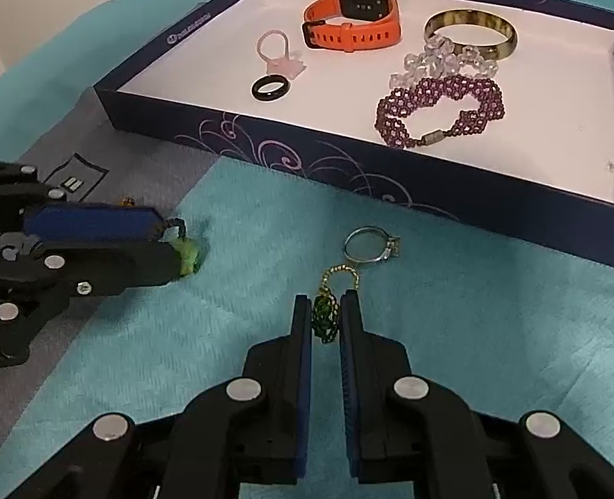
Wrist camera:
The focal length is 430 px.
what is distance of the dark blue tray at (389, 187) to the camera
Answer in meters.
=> 0.164 m
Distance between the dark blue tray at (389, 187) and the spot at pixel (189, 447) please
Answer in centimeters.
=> 12.5 cm
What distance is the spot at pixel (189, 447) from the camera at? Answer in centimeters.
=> 6.6 cm
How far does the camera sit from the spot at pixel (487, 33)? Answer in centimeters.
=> 24.1 cm
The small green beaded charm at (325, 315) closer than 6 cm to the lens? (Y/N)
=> N
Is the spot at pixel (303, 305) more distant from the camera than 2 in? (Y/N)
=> Y
